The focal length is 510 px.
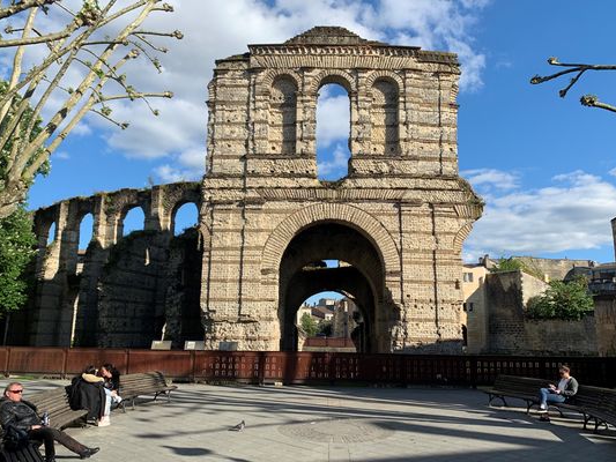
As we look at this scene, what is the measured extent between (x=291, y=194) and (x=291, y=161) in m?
1.09

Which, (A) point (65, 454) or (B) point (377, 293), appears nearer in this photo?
(A) point (65, 454)

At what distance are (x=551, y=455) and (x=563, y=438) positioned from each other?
1199 millimetres

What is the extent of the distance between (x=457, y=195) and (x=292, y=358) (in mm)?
7064

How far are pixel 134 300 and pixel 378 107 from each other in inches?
506

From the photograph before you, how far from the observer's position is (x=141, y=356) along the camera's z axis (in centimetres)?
1350

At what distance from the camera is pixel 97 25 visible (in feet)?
21.4

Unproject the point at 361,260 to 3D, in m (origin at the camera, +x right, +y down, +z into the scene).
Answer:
(1.95, 1.08, 18.79)

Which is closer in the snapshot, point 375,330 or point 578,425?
point 578,425

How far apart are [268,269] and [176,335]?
611 centimetres

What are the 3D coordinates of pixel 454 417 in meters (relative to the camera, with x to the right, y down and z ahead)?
(2.49, 3.17, 8.72)

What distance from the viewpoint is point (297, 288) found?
23218 millimetres

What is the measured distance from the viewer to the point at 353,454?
6.04m

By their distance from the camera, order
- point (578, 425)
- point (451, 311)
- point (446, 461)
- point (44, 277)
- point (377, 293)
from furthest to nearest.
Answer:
point (44, 277) → point (377, 293) → point (451, 311) → point (578, 425) → point (446, 461)

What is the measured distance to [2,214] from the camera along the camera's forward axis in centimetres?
655

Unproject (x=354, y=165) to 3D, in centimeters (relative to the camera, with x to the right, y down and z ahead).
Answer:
(144, -204, 1598)

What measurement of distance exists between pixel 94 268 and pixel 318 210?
12594 mm

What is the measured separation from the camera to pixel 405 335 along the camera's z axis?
15049 millimetres

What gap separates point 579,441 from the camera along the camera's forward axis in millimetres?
6950

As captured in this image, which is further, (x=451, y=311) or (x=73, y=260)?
(x=73, y=260)

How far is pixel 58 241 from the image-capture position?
25.1m

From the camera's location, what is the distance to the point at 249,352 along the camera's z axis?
1372 centimetres

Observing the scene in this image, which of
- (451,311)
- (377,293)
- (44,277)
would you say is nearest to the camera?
(451,311)
